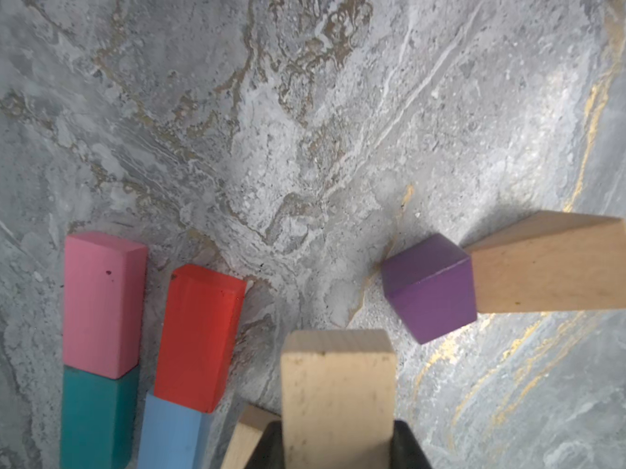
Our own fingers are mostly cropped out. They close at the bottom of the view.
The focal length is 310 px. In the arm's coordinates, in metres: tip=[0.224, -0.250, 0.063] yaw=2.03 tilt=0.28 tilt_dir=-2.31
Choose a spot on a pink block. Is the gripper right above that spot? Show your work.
Pink block: pixel (101, 304)
Where the gripper would land: (340, 439)
Gap right in the image ≈ -0.111 m
Gap up in the image ≈ 0.025 m
Image right, in the arm's axes = (cos(yaw), sin(yaw)) = (cos(2.03), sin(2.03)) = (-0.443, 0.896)
Image up, in the arm's axes = (-sin(yaw), cos(yaw)) = (-0.896, -0.443)
Move = gap right × image right + gap up × image up = -0.111 × (-0.443, 0.896) + 0.025 × (-0.896, -0.443) = (0.027, -0.111) m
Target = tip + move = (0.224, -0.250) + (0.027, -0.111) = (0.251, -0.361) m
Length of the move = √(0.027² + (-0.111)²) = 0.114 m
Lined up (within 0.02 m)? 0.114 ≥ 0.02, so no
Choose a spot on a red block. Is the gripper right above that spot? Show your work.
Red block: pixel (197, 338)
Where the gripper would land: (340, 439)
Gap right in the image ≈ -0.068 m
Gap up in the image ≈ 0.011 m
Image right, in the arm's axes = (cos(yaw), sin(yaw)) = (cos(2.03), sin(2.03)) = (-0.443, 0.896)
Image up, in the arm's axes = (-sin(yaw), cos(yaw)) = (-0.896, -0.443)
Move = gap right × image right + gap up × image up = -0.068 × (-0.443, 0.896) + 0.011 × (-0.896, -0.443) = (0.020, -0.066) m
Target = tip + move = (0.224, -0.250) + (0.020, -0.066) = (0.244, -0.316) m
Length of the move = √(0.020² + (-0.066)²) = 0.069 m
Lined up (within 0.02 m)? 0.069 ≥ 0.02, so no
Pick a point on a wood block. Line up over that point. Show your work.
Wood block: pixel (338, 381)
Where the gripper would land: (340, 439)
Gap right in the image ≈ 0.000 m
Gap up in the image ≈ 0.025 m
Image right, in the arm's axes = (cos(yaw), sin(yaw)) = (cos(2.03), sin(2.03)) = (-0.443, 0.896)
Image up, in the arm's axes = (-sin(yaw), cos(yaw)) = (-0.896, -0.443)
Move = gap right × image right + gap up × image up = 0.000 × (-0.443, 0.896) + 0.025 × (-0.896, -0.443) = (-0.022, -0.011) m
Target = tip + move = (0.224, -0.250) + (-0.022, -0.011) = (0.202, -0.261) m
Length of the move = √((-0.022)² + (-0.011)²) = 0.025 m
Lined up already (within 0.02 m)? 0.025 ≥ 0.02, so no
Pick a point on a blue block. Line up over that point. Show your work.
Blue block: pixel (168, 453)
Where the gripper would land: (340, 439)
Gap right in the image ≈ -0.089 m
Gap up in the image ≈ -0.047 m
Image right, in the arm's axes = (cos(yaw), sin(yaw)) = (cos(2.03), sin(2.03)) = (-0.443, 0.896)
Image up, in the arm's axes = (-sin(yaw), cos(yaw)) = (-0.896, -0.443)
Move = gap right × image right + gap up × image up = -0.089 × (-0.443, 0.896) + (-0.047) × (-0.896, -0.443) = (0.082, -0.059) m
Target = tip + move = (0.224, -0.250) + (0.082, -0.059) = (0.306, -0.309) m
Length of the move = √(0.082² + (-0.059)²) = 0.101 m
Lined up already (within 0.02 m)? 0.101 ≥ 0.02, so no
